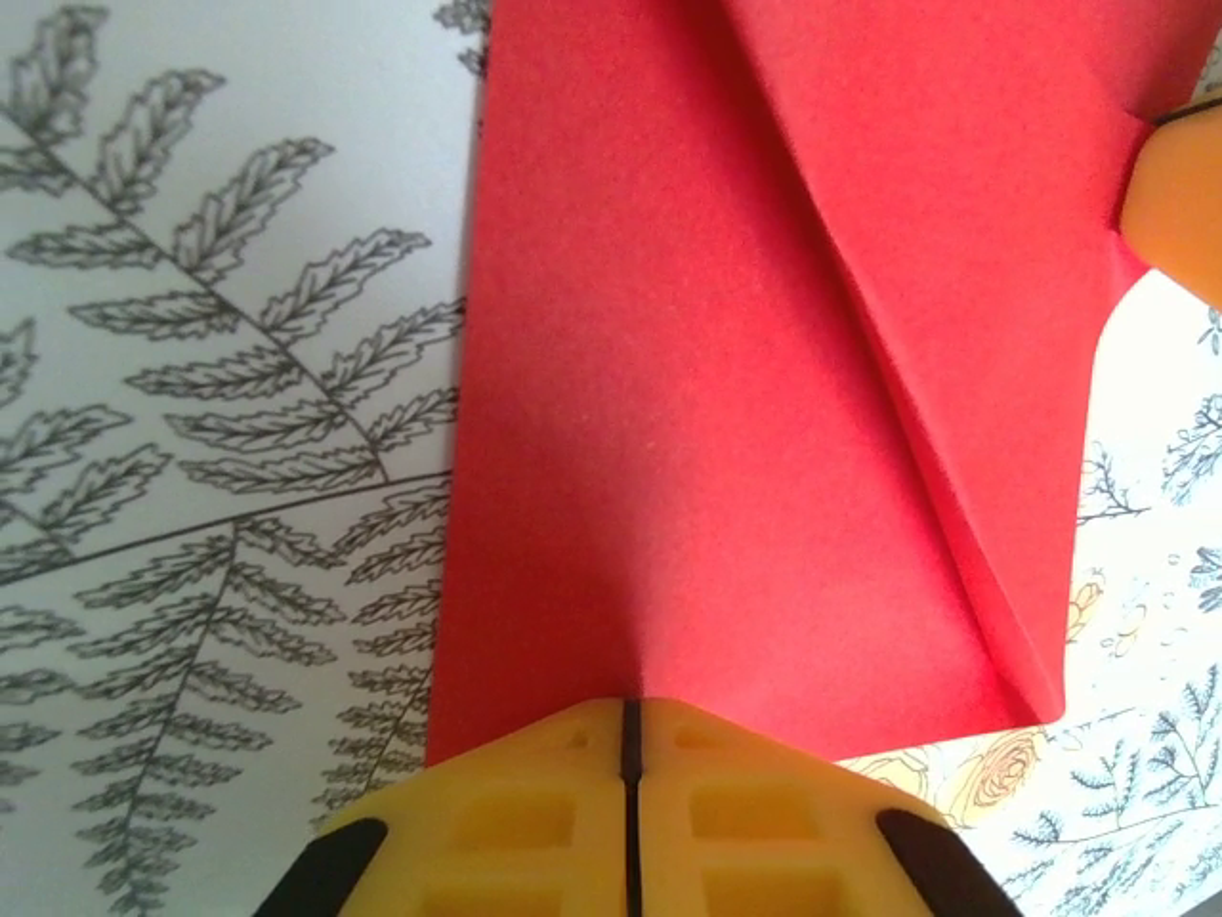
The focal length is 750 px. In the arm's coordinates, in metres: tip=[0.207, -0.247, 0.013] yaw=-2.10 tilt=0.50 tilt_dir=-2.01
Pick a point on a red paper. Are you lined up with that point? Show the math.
Red paper: at (804, 268)
Going straight down, the gripper lands at: (626, 724)
Offset right in the image ≈ 0.021 m
Offset up in the image ≈ 0.055 m
Image right, in the arm's axes = (cos(yaw), sin(yaw)) = (cos(-2.10), sin(-2.10)) = (-0.505, -0.863)
Image up, in the arm's axes = (-sin(yaw), cos(yaw)) = (0.863, -0.505)
Move = offset right × image right + offset up × image up = 0.021 × (-0.505, -0.863) + 0.055 × (0.863, -0.505) = (0.037, -0.046) m
Target = tip + move = (0.207, -0.247) + (0.037, -0.046) = (0.244, -0.293) m
Length of the move = √(0.037² + (-0.046)²) = 0.059 m
Lined up (within 0.02 m)? 0.059 ≥ 0.02, so no
